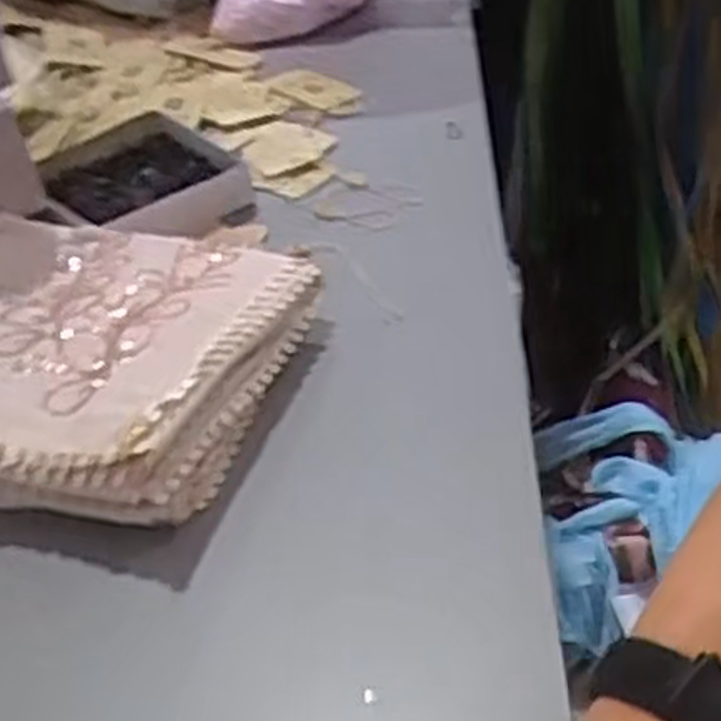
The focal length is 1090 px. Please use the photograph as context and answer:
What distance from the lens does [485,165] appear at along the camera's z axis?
0.740 metres

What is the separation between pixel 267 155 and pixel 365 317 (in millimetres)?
178

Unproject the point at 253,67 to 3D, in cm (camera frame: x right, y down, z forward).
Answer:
(-7.0, -20.2, 84.6)

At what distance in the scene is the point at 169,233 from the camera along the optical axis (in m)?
0.629

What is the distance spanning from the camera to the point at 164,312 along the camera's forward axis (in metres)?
0.551

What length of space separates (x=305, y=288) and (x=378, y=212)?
125 mm

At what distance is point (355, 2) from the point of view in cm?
89.0

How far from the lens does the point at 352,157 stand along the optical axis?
73.1cm

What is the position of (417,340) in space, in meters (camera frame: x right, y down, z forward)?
(0.032, -0.009, 0.603)

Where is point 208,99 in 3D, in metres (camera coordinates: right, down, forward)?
(-0.096, -0.169, 0.796)

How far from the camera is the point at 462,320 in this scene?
61.8 cm

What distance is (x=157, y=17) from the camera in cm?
90.7

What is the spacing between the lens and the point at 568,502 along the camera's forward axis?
1108 millimetres

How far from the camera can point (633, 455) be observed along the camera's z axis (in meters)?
1.076
